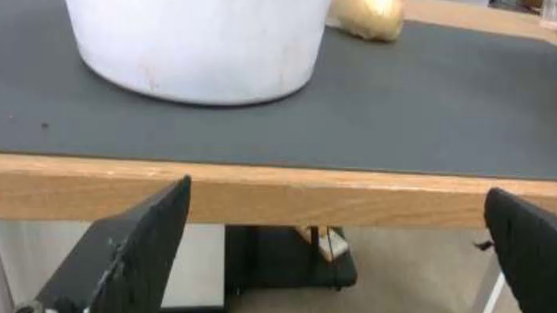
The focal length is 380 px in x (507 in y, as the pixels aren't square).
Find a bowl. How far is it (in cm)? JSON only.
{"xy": [196, 1], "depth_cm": 23.2}
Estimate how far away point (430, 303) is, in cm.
134.2
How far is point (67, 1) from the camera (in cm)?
26.8
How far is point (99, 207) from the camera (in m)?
0.22
